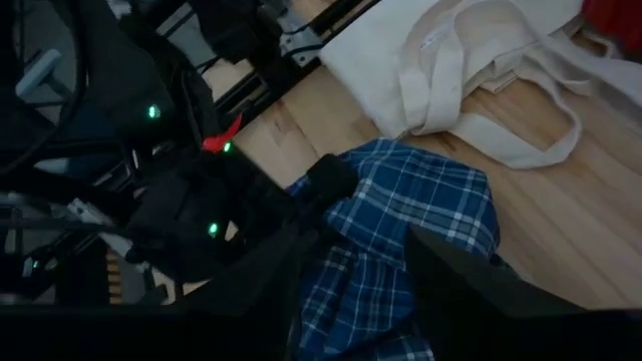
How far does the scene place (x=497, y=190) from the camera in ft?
1.192

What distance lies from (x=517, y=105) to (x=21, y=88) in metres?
1.865

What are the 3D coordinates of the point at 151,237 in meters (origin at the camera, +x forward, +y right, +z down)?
(0.224, -0.118, 0.038)

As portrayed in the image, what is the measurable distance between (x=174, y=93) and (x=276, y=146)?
0.915 ft

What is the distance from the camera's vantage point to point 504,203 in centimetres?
35.6

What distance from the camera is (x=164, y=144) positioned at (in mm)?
259

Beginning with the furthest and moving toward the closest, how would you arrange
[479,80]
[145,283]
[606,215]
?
[145,283], [479,80], [606,215]

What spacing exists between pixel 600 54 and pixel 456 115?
0.541ft

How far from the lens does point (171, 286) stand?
50.1cm

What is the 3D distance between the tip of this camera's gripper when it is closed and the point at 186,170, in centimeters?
17.8

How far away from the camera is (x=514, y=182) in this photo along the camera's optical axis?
35.9 cm

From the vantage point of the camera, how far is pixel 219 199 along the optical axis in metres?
0.255

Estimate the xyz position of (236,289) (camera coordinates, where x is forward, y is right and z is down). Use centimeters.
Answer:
(6.4, -1.7, 2.1)

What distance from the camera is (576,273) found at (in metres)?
0.310

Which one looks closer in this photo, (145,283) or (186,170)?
(186,170)

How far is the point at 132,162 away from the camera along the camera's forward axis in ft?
0.875

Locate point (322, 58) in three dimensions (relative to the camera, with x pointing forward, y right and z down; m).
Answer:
(0.499, -0.001, -0.190)

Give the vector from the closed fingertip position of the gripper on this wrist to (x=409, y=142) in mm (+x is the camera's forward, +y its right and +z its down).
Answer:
(313, 101, -70)

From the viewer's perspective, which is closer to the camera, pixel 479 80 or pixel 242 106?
pixel 479 80

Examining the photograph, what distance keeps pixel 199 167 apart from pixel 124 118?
0.068m

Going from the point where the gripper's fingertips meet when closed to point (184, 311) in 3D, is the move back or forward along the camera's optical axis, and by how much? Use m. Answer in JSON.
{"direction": "back", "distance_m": 0.073}

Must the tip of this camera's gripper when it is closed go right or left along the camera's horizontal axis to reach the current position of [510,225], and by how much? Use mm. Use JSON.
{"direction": "right", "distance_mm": 189}

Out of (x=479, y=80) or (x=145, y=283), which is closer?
(x=479, y=80)

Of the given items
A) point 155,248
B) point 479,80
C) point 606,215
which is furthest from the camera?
point 479,80

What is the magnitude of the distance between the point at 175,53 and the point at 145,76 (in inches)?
1.59

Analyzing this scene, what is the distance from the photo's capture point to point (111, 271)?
56.8cm

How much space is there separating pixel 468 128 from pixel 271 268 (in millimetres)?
373
